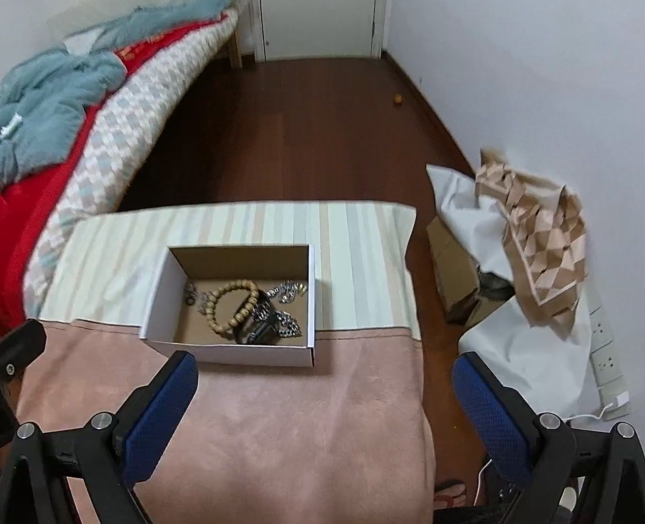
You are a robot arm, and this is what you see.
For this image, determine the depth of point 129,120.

Looks like 63.8 cm.

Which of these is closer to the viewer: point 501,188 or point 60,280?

Looks like point 60,280.

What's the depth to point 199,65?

Looks like 100.7 cm.

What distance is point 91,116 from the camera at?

Looks like 59.7 cm.

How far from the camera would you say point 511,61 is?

Around 68.9 cm.

